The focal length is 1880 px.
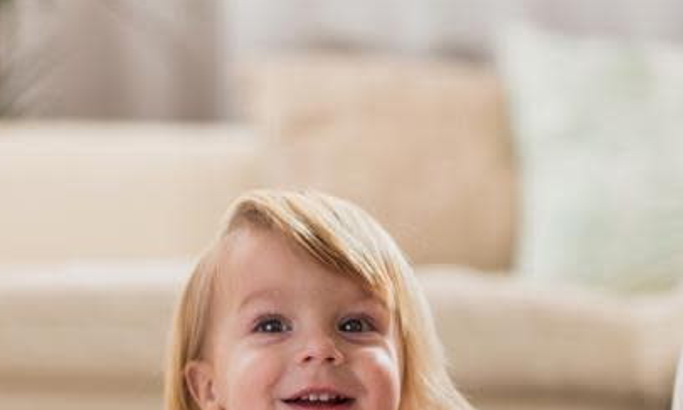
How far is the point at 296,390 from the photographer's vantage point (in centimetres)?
142

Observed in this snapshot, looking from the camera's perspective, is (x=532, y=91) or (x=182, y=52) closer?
(x=532, y=91)

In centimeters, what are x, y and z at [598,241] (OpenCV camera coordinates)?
(40, 6, 291)

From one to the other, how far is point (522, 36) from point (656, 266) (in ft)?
1.94

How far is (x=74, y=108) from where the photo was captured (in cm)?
394

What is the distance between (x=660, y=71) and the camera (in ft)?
10.4

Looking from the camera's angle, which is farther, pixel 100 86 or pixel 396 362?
pixel 100 86

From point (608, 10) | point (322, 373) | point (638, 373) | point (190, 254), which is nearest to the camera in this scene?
point (322, 373)

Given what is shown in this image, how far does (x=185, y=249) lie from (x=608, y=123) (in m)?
0.72

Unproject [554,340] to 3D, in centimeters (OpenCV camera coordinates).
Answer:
(27, 17, 238)

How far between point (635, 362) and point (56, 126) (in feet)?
4.55

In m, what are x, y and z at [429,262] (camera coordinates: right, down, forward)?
(0.14, 0.09, 3.04)

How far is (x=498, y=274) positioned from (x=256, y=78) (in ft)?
1.80

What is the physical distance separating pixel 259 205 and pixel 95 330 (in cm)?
96

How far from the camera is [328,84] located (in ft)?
10.4

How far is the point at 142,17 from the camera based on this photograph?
3.92 meters

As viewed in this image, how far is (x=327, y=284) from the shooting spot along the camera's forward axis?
1.45m

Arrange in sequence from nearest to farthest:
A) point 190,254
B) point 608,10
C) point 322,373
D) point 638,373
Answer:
1. point 322,373
2. point 638,373
3. point 190,254
4. point 608,10

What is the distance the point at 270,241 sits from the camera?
147cm

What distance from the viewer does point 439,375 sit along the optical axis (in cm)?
154

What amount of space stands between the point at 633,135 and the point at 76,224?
0.92m

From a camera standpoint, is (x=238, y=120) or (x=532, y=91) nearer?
(x=532, y=91)

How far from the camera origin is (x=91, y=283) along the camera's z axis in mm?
2444
